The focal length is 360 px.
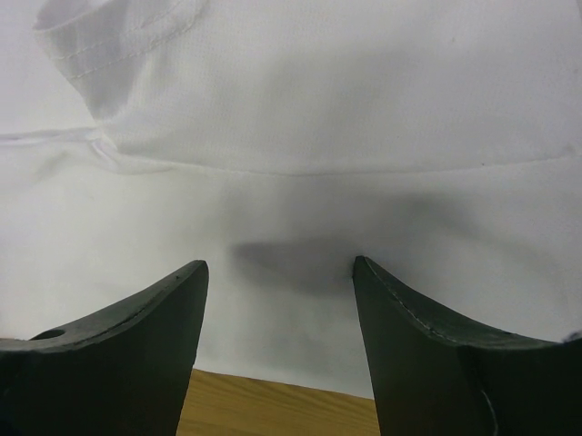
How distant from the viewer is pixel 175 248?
17.4 centimetres

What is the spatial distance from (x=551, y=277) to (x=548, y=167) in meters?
0.041

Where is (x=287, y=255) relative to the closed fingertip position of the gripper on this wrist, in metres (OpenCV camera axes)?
(0.003, -0.004, 0.007)

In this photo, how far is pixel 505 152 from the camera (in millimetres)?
119

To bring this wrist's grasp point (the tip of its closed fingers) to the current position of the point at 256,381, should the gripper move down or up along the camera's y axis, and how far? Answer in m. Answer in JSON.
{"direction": "down", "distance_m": 0.066}

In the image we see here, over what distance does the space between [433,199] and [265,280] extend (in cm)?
8.0

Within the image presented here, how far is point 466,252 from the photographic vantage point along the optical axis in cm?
13.4

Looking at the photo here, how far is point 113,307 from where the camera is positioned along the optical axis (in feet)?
0.308

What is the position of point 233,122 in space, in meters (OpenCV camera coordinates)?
(-0.024, -0.039, 0.143)

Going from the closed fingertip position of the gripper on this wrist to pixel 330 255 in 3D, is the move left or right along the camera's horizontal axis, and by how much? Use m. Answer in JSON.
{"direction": "right", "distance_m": 0.021}

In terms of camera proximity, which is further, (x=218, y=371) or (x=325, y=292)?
(x=218, y=371)

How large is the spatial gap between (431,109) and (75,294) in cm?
20.9

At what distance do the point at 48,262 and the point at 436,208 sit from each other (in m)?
0.208

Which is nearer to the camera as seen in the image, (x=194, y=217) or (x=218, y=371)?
(x=194, y=217)

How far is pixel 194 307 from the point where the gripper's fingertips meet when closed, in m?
0.039

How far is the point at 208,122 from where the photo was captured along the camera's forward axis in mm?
146

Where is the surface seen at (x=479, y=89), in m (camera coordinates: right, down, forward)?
(0.060, -0.042, 0.115)

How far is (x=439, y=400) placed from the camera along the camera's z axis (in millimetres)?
65

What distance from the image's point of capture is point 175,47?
0.139 metres

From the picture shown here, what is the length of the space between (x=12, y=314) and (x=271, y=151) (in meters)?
0.217

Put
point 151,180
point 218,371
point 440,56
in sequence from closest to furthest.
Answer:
point 440,56 → point 151,180 → point 218,371

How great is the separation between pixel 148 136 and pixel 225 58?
5.0 cm

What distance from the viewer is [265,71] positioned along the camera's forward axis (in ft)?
0.435

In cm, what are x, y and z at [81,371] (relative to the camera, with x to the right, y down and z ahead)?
(-3.6, 2.6, 6.1)

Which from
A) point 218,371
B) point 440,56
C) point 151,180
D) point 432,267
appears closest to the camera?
point 440,56

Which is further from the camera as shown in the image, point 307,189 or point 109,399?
point 307,189

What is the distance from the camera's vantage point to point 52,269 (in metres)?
0.206
